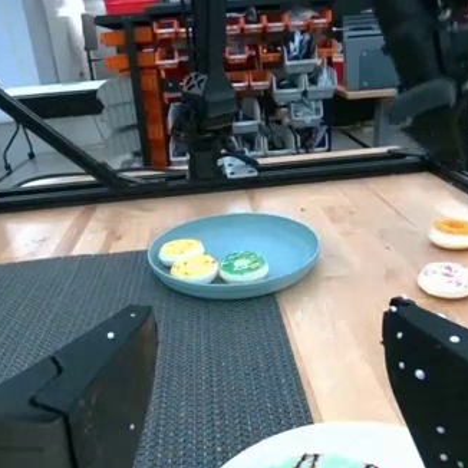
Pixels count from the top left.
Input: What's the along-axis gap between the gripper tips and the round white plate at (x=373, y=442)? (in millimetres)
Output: 98 mm.
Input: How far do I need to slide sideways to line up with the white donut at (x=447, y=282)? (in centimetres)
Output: 18.1 cm to the right, roughly.
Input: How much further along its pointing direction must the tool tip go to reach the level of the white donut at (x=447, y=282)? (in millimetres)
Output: 272 mm in the pointing direction.
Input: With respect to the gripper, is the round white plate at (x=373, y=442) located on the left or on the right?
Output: Right, judging by the image.
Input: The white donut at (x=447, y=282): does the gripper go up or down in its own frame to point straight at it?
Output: In the tool frame, the vertical direction toward the white donut at (x=447, y=282) is down.
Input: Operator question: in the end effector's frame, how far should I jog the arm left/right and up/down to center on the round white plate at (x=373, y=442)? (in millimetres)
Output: Go 68 mm to the right and 134 mm down.
